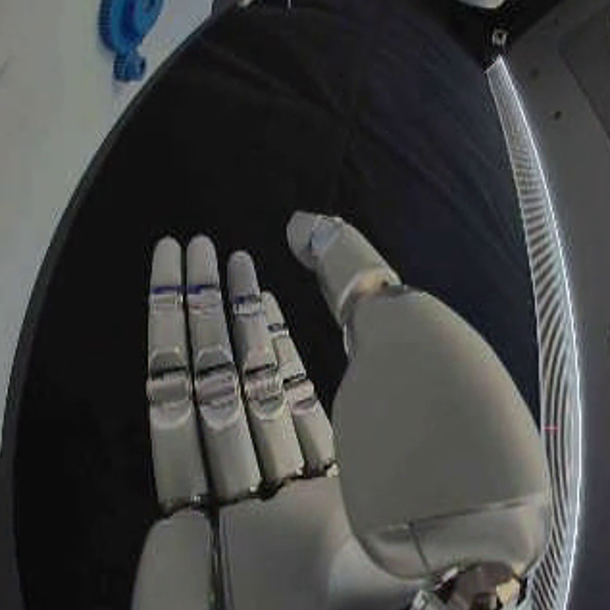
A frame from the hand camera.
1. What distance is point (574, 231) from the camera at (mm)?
1133 mm
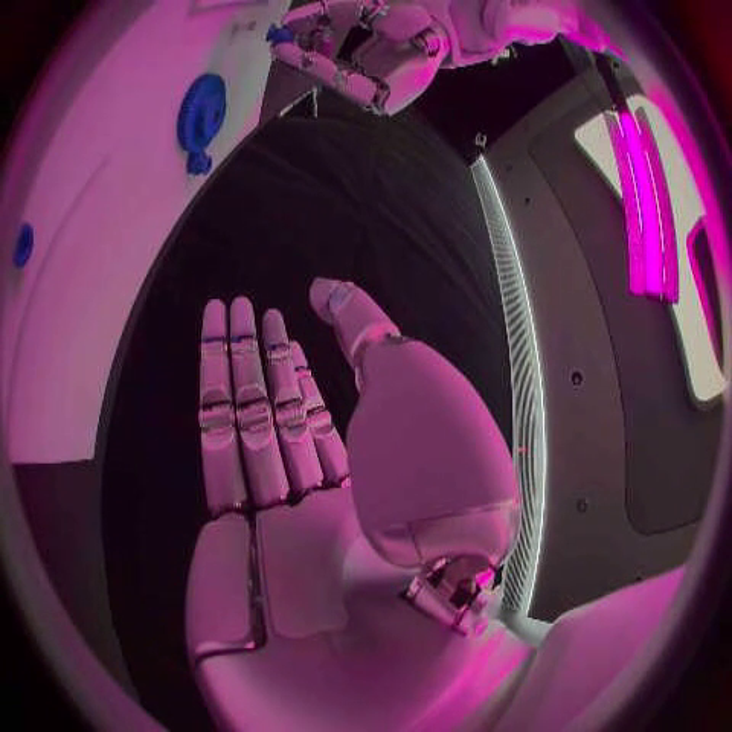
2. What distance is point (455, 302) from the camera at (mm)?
1102 mm
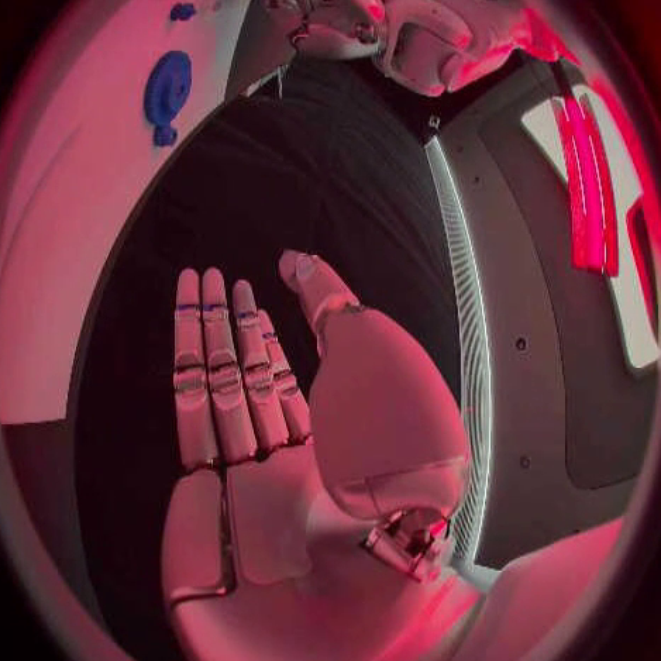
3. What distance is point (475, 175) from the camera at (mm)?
1554 mm
